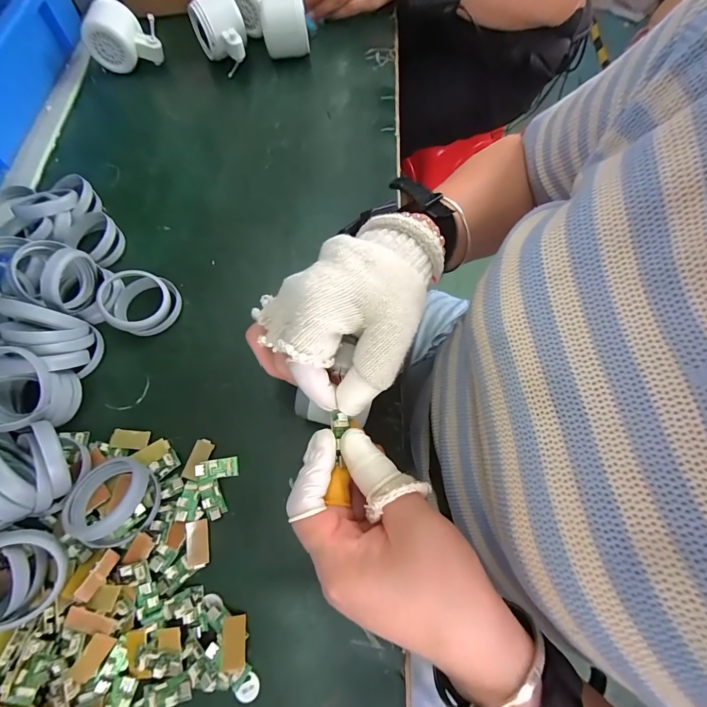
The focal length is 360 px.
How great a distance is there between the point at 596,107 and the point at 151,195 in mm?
426

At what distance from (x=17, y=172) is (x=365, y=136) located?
402mm

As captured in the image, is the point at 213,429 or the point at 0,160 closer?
the point at 213,429

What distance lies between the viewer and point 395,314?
8.30 inches

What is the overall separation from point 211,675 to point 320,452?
0.611ft

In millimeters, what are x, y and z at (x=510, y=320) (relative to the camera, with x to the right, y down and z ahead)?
(90, -19, 206)

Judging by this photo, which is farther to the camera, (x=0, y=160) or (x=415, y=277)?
(x=0, y=160)

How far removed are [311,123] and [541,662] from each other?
519 mm

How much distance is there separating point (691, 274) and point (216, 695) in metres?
0.371

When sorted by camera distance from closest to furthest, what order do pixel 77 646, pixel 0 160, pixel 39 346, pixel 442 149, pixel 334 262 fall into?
pixel 334 262
pixel 77 646
pixel 39 346
pixel 0 160
pixel 442 149

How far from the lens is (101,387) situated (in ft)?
1.097

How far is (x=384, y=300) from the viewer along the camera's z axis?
0.211 meters

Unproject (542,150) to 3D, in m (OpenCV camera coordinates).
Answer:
(0.146, -0.157, 0.279)

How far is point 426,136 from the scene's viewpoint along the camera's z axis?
826mm

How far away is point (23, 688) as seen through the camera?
243mm

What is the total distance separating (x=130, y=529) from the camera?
27.7cm

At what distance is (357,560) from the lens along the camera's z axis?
0.172 metres

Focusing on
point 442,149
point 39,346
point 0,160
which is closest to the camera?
point 39,346

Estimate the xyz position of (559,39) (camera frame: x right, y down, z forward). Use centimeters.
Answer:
(41.9, -63.7, 73.4)

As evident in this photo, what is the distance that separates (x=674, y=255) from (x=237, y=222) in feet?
1.214

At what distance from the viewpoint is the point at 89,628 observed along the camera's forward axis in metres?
0.248

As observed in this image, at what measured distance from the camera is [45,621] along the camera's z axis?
0.838 ft

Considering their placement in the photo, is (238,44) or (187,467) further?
(238,44)
